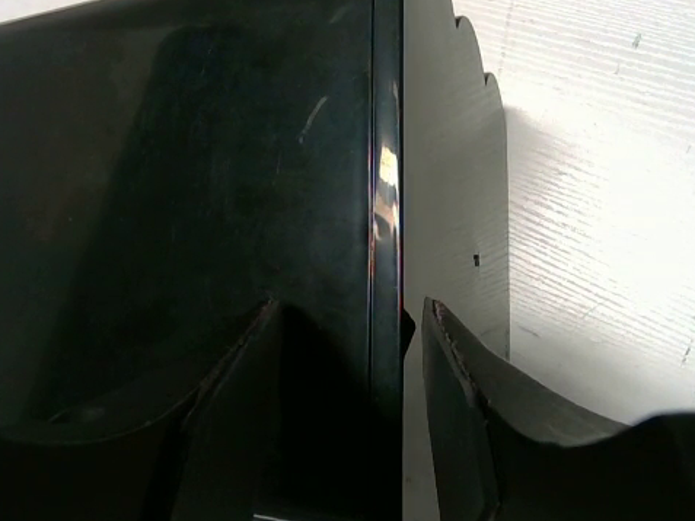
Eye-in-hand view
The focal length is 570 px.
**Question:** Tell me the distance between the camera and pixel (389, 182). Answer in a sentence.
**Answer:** The camera is 14.3 centimeters from pixel (389, 182).

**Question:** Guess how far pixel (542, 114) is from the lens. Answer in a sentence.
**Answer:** It's 30.6 centimeters away.

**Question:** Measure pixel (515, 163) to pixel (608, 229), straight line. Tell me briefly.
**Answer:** Close to 6.1 centimeters.

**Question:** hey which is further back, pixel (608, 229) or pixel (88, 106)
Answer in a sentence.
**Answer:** Pixel (608, 229) sits farther back.

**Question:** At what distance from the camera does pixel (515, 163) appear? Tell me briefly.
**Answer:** Looks like 31.0 centimeters.

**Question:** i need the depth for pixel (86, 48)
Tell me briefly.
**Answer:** Maybe 19.3 centimeters.

